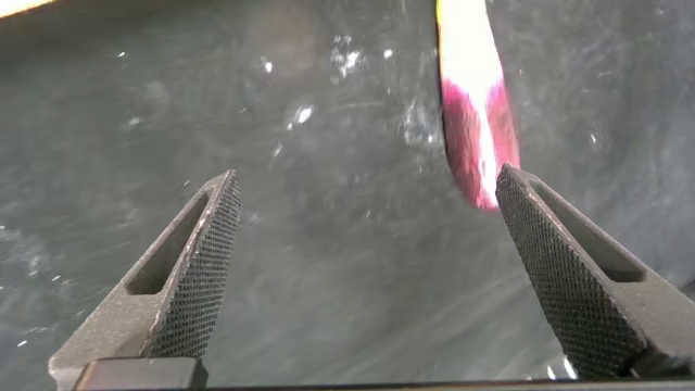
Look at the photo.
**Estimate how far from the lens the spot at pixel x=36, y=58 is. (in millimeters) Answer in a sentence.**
From where the picture was taken, the spot at pixel x=36, y=58 is about 173 mm away.

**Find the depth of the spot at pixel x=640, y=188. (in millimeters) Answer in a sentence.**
From the lens, the spot at pixel x=640, y=188 is about 343 mm away.

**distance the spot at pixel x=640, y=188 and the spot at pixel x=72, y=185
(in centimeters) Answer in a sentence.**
The segment joining the spot at pixel x=640, y=188 and the spot at pixel x=72, y=185 has a length of 47.0 cm.

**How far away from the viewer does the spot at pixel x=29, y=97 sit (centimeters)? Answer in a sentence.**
The distance between the lens and the spot at pixel x=29, y=97 is 17.6 cm.

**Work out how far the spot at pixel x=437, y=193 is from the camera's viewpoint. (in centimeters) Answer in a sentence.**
The z-distance from the camera to the spot at pixel x=437, y=193 is 27.1 cm.

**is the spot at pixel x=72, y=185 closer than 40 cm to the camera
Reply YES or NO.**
YES.

